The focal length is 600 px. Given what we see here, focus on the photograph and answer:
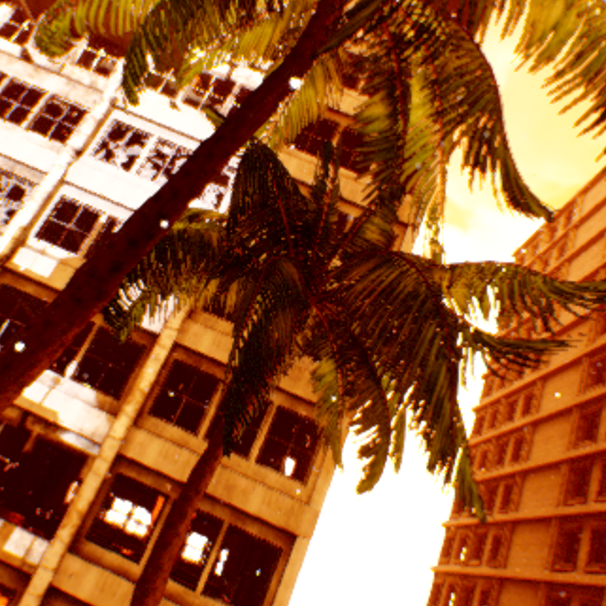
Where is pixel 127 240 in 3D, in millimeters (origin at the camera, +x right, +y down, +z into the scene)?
(-1428, -511, 4748)

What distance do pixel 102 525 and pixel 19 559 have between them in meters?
25.0

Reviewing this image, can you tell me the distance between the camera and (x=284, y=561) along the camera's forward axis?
46.4 feet

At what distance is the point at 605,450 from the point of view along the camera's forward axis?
2951cm

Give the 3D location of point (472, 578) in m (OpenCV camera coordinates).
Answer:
(9.98, 16.37, 38.12)

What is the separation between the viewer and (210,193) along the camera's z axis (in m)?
20.9

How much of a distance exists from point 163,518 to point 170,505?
32cm

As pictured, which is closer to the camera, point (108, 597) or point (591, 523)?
point (108, 597)

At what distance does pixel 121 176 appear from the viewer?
1707cm

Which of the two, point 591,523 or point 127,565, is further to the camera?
point 591,523

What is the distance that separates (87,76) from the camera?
59.3 feet

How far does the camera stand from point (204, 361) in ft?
50.9

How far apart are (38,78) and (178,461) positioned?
12446 millimetres

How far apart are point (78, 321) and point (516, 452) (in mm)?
39403

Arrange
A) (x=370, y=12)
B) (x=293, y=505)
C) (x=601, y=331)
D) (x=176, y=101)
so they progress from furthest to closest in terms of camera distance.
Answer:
1. (x=601, y=331)
2. (x=176, y=101)
3. (x=293, y=505)
4. (x=370, y=12)

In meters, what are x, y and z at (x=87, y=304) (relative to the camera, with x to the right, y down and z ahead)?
(-1.66, 0.01, 4.52)

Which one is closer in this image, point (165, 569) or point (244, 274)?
point (165, 569)

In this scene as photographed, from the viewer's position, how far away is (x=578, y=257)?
41.8 metres

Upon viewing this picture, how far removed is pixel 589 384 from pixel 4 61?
104 ft

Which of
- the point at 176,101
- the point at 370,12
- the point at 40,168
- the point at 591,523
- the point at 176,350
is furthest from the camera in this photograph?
the point at 591,523

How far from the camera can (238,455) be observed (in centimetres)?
1482

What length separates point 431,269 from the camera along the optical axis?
20.3ft

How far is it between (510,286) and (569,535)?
2981cm
